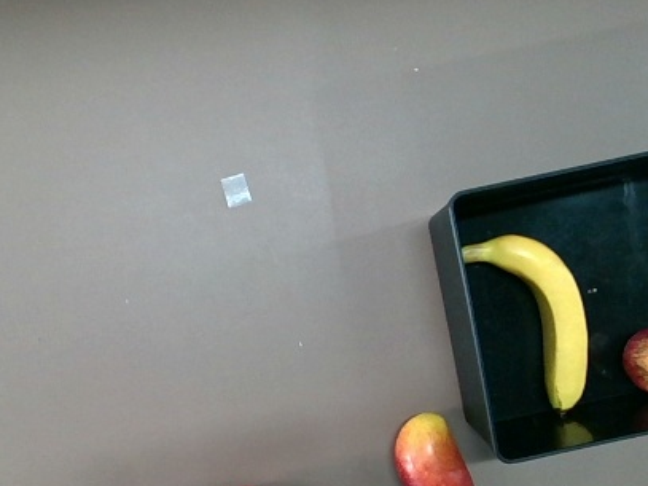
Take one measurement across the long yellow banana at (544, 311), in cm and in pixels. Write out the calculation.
Actual size ≈ 15.9 cm
Edges: (499, 236), (585, 378)
Size in pixels = √((585 − 499)² + (378 − 236)²) = 166 px
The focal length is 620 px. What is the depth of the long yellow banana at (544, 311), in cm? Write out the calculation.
Depth = focal length × actual size / size in pixels = 620 × 15.9 / 166 = 59.4 cm
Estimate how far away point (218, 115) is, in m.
0.62
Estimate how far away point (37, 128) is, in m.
0.62
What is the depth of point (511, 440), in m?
0.57
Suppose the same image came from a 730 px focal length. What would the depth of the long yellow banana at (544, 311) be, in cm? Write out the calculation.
Depth = focal length × actual size / size in pixels = 730 × 15.9 / 166 = 69.9 cm
